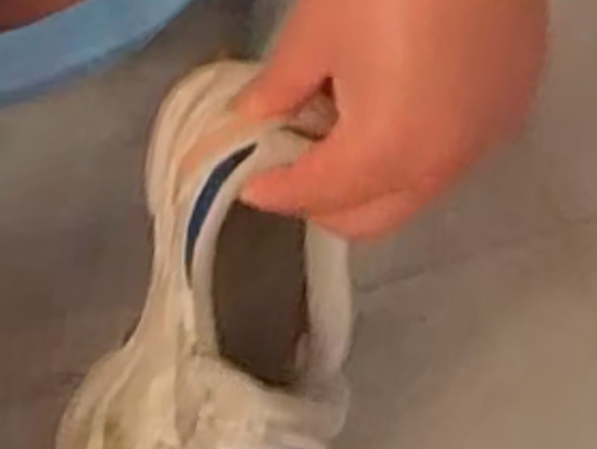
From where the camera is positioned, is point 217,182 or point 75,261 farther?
point 75,261

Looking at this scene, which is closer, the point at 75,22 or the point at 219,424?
the point at 219,424

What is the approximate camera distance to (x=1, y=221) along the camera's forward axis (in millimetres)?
639

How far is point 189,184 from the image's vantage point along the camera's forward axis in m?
0.480

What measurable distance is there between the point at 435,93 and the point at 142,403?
0.182 meters

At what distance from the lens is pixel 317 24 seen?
0.417 meters

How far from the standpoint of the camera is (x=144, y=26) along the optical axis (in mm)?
548

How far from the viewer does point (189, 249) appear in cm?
45.2

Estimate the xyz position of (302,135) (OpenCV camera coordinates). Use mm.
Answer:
(1, -31, 428)

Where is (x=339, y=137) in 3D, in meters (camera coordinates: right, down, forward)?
(0.013, -0.029, 0.401)

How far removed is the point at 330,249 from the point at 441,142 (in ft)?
0.286

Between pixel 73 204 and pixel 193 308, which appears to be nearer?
pixel 193 308

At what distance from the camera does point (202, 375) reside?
1.414 feet

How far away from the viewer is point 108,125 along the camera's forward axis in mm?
664

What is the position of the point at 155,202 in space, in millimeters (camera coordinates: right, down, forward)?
(-59, -9, 498)

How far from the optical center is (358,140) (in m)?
0.396

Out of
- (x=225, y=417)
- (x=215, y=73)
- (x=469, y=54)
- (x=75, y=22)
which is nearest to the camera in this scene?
(x=469, y=54)

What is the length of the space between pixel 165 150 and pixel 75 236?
0.172 m

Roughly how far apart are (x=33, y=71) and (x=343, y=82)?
0.190m

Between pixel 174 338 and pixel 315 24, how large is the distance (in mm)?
129

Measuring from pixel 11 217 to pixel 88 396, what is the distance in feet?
0.538

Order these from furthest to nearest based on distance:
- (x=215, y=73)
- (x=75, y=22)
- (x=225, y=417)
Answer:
(x=75, y=22) → (x=215, y=73) → (x=225, y=417)

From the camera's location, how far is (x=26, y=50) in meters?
0.532
